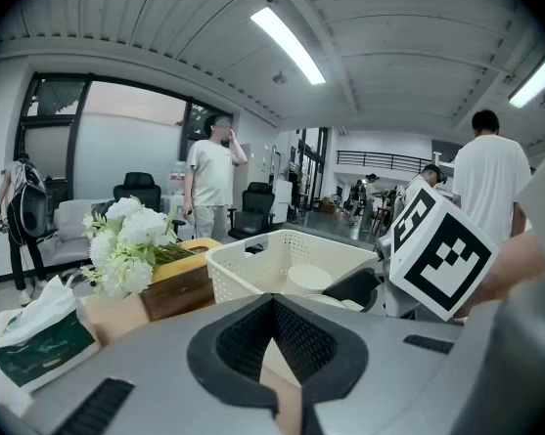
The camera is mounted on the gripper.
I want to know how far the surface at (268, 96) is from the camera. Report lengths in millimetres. 2437
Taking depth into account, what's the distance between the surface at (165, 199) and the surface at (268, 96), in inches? 103.2
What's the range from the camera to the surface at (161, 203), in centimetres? 179.7
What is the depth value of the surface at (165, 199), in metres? 1.715
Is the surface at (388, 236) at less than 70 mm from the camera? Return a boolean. False
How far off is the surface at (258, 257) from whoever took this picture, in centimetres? 30.2
